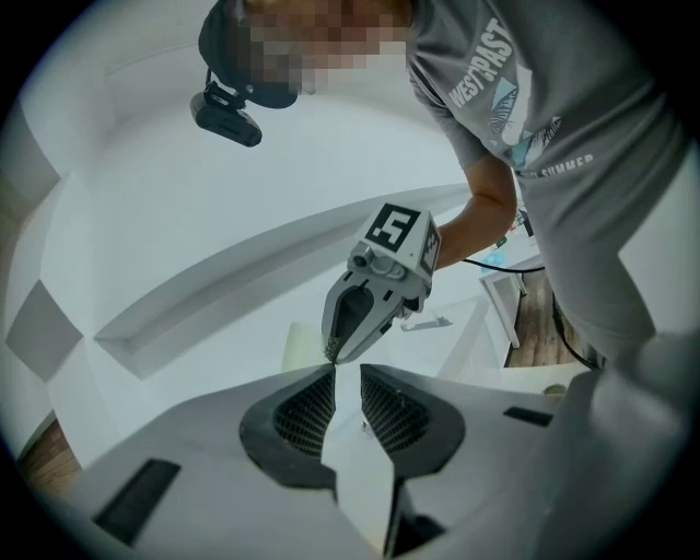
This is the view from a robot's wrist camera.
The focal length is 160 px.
Q1. Of the spot at pixel (479,277) and the spot at pixel (278,206), which one is farther from the camera?
A1. Of the spot at pixel (278,206) and the spot at pixel (479,277), the more remote from the camera is the spot at pixel (479,277).

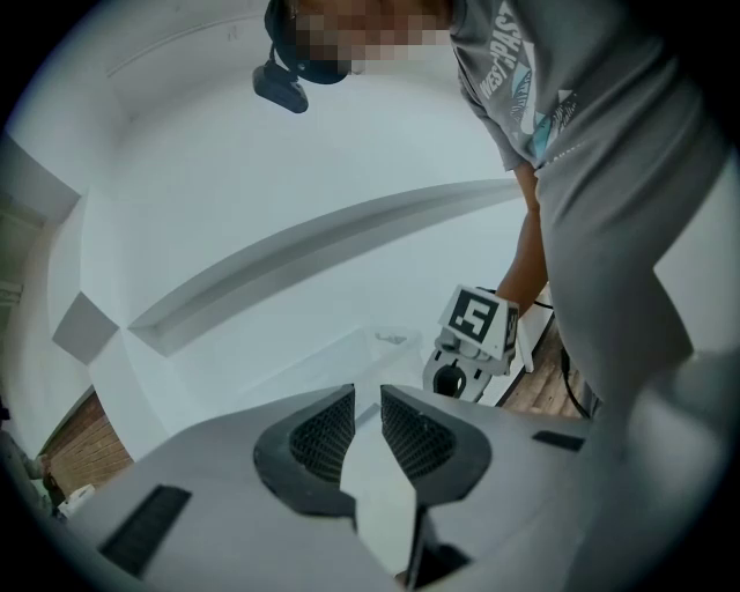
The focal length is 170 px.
Q2. Of the spot at pixel (419,249) and the spot at pixel (237,228), which one is farther from the camera?
A2. Of the spot at pixel (237,228) and the spot at pixel (419,249), the more remote from the camera is the spot at pixel (419,249).

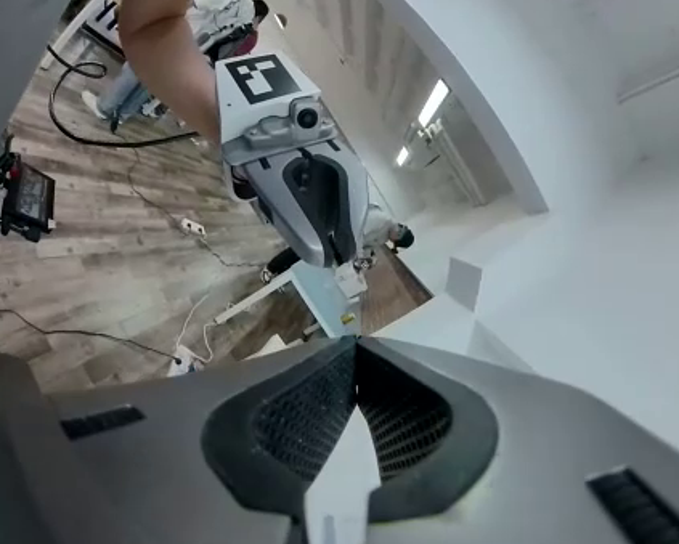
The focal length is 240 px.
Q3. Of the spot at pixel (199,186) and the spot at pixel (408,100), which one is farther from the camera?
A3. Of the spot at pixel (408,100) and the spot at pixel (199,186), the more remote from the camera is the spot at pixel (408,100).

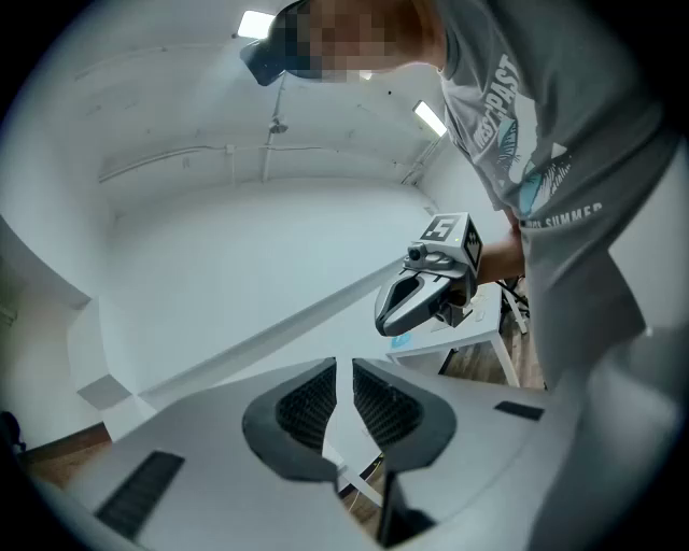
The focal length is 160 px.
Q4. Of the spot at pixel (333,251) and the spot at pixel (376,128), which one is farther from the camera?
A4. Of the spot at pixel (376,128) and the spot at pixel (333,251), the more remote from the camera is the spot at pixel (376,128).

